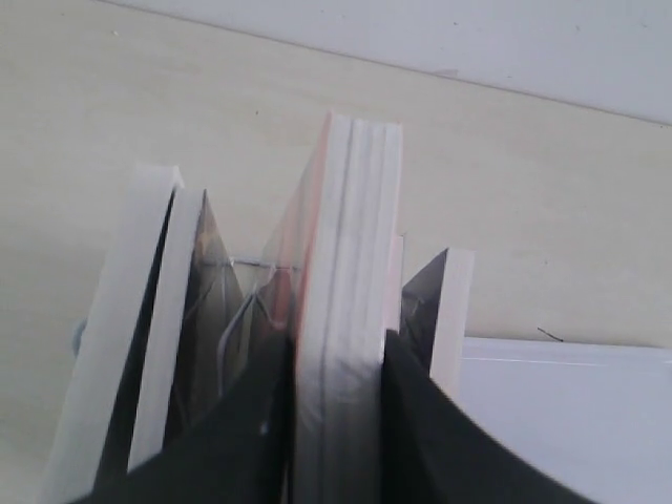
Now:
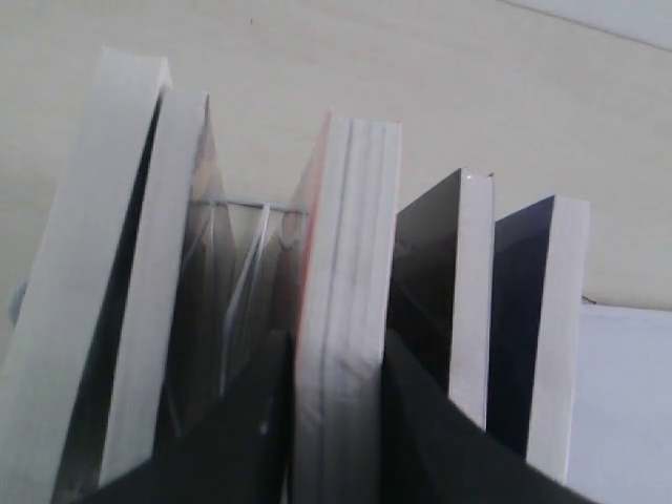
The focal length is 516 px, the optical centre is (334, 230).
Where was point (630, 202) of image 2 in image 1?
[591, 248]
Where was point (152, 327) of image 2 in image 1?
[164, 347]
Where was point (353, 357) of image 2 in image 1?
moved
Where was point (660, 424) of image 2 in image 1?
[629, 449]
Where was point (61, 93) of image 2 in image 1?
[103, 180]
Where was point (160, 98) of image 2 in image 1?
[173, 192]
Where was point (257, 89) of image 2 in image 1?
[261, 168]
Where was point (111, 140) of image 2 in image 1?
[139, 224]
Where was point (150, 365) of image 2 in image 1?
[163, 373]
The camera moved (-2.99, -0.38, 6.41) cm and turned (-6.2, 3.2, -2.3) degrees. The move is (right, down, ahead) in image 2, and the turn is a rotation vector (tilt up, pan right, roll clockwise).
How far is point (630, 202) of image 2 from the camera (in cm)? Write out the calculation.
Same point in image 1: (591, 248)
Lens distortion: small
Corrected for the turn = (591, 248) rotated by (6.2, -3.2, 2.3) degrees = (556, 202)
Disparity in x = 556 - 630 = -74 px
Pixels from centre = 556 - 334 = 222 px
Depth = (focal length × move right - pixels from centre × move ahead) / disparity = (516 × (-2.99) - 222 × 6.41) / (-74) = (-1542.84 - 1423.02) / (-74) = -2965.86 / (-74) = 40.1 cm
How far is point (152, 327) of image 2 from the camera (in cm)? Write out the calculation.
Same point in image 1: (164, 347)
Lens distortion: small
Corrected for the turn = (164, 347) rotated by (6.2, -3.2, 2.3) degrees = (131, 284)
Disparity in y = 284 - 327 = -43 px
Pixels from centre = 284 - 230 = 54 px
Depth = (focal length × move down - pixels from centre × move ahead) / disparity = (516 × (-0.38) - 54 × 6.41) / (-43) = (-196.08 - 346.14) / (-43) = -542.22 / (-43) = 12.6 cm
